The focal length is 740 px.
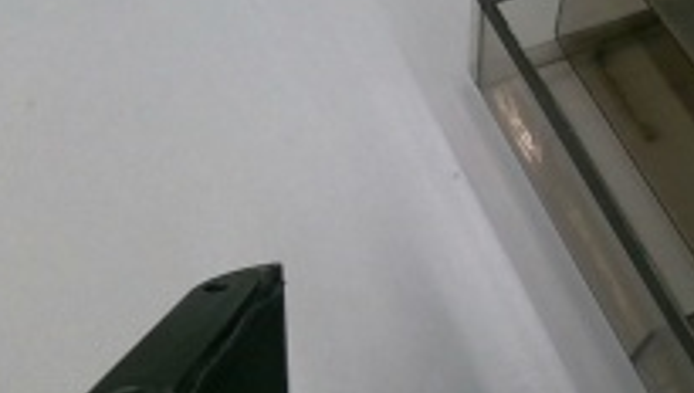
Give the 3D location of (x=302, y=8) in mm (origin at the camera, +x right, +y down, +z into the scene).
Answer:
(-10, -48, 197)

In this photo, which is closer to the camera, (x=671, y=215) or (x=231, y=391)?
(x=231, y=391)

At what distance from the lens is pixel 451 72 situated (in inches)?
7.12

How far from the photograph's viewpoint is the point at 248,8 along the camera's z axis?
19.9cm

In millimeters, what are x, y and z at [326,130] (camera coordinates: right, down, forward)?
(-4, -15, 178)

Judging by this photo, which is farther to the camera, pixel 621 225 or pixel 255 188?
pixel 255 188

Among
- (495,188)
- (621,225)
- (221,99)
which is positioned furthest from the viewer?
(221,99)

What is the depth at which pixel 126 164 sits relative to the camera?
7.12 inches

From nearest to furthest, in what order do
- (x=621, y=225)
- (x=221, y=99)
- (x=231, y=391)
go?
1. (x=231, y=391)
2. (x=621, y=225)
3. (x=221, y=99)

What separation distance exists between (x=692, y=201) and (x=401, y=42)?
0.081 metres

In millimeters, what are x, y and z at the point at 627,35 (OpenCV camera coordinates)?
(68, -39, 174)

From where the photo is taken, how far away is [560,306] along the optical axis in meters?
0.148

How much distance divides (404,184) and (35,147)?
3.46 inches

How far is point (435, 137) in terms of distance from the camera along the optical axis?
6.80 inches

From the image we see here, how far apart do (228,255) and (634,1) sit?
3.96 inches

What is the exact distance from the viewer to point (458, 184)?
166 mm

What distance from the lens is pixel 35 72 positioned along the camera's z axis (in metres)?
0.198

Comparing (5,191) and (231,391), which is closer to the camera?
(231,391)

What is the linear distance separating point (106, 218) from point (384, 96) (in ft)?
0.227

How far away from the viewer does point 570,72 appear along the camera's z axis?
176 millimetres

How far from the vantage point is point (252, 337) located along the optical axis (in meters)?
0.078
